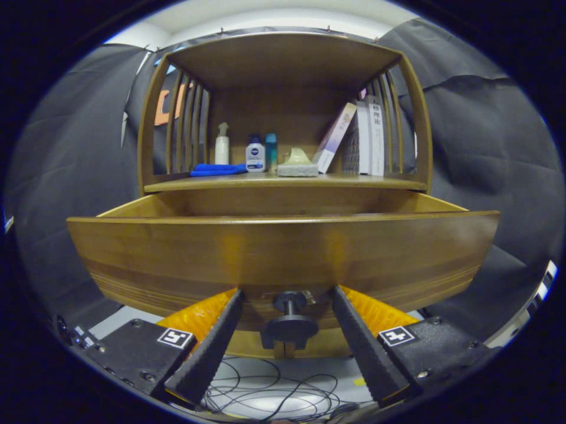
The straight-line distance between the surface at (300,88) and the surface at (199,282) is 0.687 m.
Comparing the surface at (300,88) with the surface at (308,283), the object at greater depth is the surface at (300,88).
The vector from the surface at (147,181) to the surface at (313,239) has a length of 0.343 m.
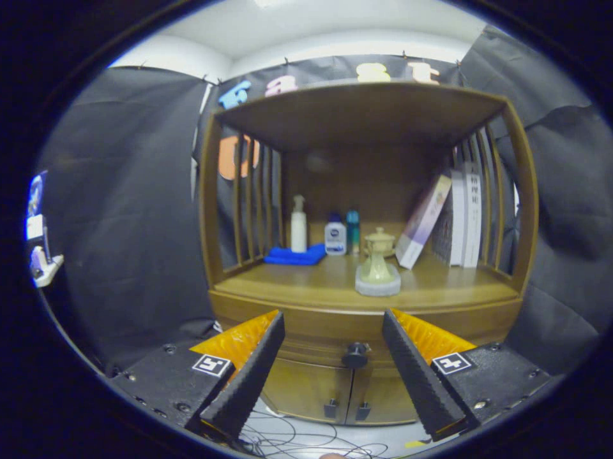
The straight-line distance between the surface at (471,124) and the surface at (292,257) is 0.589 m.
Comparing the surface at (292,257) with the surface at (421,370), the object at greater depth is the surface at (292,257).
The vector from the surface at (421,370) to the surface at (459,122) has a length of 0.484 m.
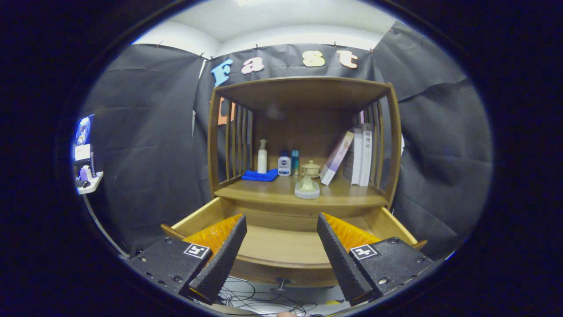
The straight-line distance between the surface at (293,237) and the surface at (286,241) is 0.027 m.
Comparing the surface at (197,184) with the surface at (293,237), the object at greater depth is the surface at (197,184).
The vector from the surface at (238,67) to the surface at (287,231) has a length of 1.492 m.
